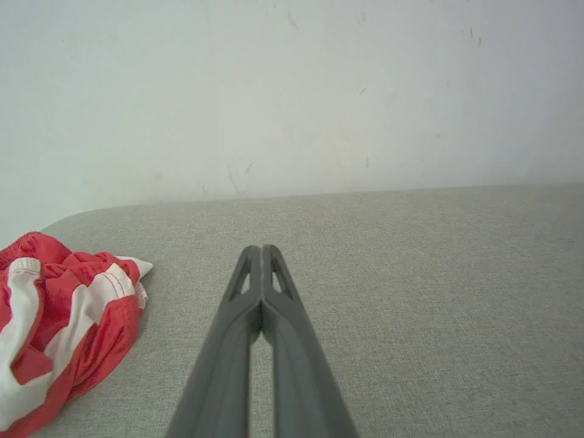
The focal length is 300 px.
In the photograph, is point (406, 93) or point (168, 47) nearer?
point (168, 47)

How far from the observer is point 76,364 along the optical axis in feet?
0.670

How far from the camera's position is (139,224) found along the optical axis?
0.408 m

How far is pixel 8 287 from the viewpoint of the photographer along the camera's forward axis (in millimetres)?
214

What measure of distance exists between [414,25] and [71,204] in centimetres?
71.3

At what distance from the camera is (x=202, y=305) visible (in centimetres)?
27.8

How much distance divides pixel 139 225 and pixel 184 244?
95 mm

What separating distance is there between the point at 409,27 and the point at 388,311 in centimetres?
42.3

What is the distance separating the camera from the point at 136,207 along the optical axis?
1.490ft

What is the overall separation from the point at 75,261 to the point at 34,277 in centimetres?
5.0

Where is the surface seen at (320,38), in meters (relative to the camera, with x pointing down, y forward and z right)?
(-0.273, 0.445, 0.042)

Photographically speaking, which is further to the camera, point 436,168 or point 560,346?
point 436,168

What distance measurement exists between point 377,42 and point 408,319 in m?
0.409

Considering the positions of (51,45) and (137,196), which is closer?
(51,45)

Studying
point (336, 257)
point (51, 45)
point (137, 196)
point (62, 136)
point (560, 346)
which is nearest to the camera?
point (560, 346)

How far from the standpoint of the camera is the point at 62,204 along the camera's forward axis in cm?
58.4

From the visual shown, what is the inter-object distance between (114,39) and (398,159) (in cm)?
52.6

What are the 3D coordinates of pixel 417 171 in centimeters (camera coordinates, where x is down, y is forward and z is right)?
(-9.4, 61.4, 24.9)

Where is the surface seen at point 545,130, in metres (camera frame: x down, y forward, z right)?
(-0.169, 0.583, 0.483)

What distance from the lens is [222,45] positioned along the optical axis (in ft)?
1.433

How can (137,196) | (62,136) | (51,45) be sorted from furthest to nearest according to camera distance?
(137,196), (62,136), (51,45)

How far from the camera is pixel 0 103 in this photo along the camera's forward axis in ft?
1.469

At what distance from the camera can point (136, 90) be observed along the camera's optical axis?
0.464m
